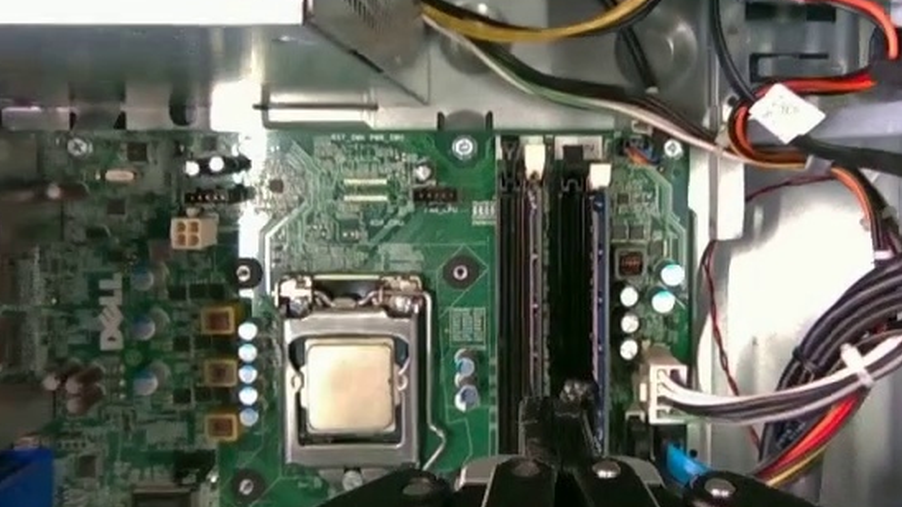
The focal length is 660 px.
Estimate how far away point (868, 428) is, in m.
0.253
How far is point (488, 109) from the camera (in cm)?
23.7
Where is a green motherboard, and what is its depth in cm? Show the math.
Position in the image: (176, 262)
Edges: (22, 343), (688, 343)
Size in the image = 688 − 22 = 666 px
Physical size ≈ 23.3 cm
Depth = focal length × physical size / size in the image = 660 × 23.3 / 666 = 23.1 cm
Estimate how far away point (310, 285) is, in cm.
22.3
